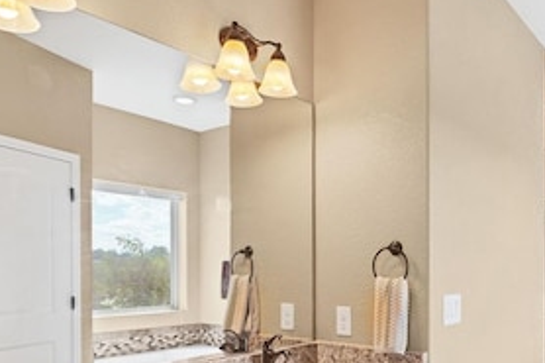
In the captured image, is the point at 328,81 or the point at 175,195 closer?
the point at 175,195

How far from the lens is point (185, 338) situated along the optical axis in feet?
6.03

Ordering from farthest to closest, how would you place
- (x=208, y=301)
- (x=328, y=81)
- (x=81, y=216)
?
(x=328, y=81), (x=208, y=301), (x=81, y=216)

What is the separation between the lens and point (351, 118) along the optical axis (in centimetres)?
228

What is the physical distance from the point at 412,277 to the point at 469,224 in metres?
0.49

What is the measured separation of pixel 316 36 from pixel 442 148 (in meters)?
0.81

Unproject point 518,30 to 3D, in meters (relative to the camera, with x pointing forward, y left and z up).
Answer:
(2.95, -1.40, 0.84)

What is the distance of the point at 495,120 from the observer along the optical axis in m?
2.56

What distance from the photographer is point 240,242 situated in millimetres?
2139

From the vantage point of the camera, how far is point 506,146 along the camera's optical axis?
2.67 m

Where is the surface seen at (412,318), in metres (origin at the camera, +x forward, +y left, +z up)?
(1.94, -0.56, -0.54)

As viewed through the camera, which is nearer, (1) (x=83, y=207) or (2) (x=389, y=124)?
(1) (x=83, y=207)

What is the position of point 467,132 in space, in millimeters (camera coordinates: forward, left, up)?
(2299, -883, 213)

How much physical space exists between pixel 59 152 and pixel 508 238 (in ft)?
7.00

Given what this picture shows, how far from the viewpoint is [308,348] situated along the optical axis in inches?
85.8

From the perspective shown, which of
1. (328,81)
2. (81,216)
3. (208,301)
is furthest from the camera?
(328,81)

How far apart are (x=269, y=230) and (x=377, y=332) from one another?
633mm

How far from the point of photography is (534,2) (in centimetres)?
282

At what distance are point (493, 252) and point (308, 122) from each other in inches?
43.4

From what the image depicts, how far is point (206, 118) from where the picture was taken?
2.05 metres

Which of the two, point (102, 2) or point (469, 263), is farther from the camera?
point (469, 263)

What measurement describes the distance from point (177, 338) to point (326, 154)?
3.35ft

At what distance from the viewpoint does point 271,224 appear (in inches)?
88.3
